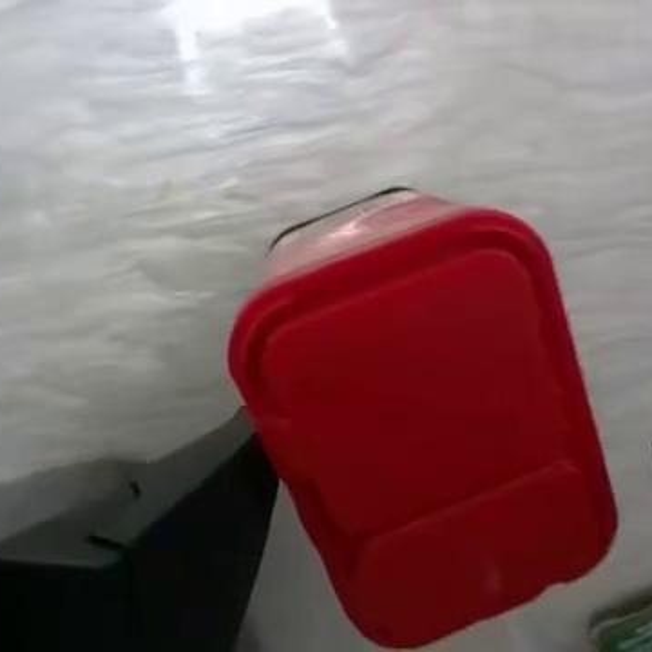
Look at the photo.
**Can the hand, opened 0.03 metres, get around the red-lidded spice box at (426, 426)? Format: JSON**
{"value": false}

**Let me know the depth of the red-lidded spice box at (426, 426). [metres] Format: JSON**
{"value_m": 0.085}

